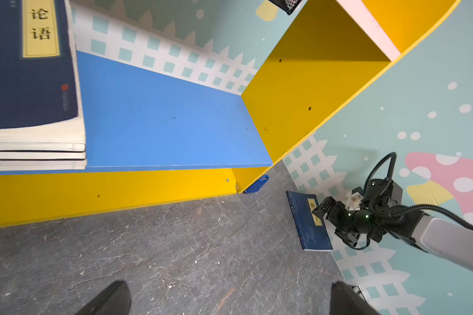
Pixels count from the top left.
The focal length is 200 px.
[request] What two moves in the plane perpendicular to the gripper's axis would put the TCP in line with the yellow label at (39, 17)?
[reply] Left by 19.8 centimeters; up by 13.2 centimeters.
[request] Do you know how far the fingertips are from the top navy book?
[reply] About 25.1 centimeters.
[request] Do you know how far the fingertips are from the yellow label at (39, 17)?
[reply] About 31.2 centimeters.
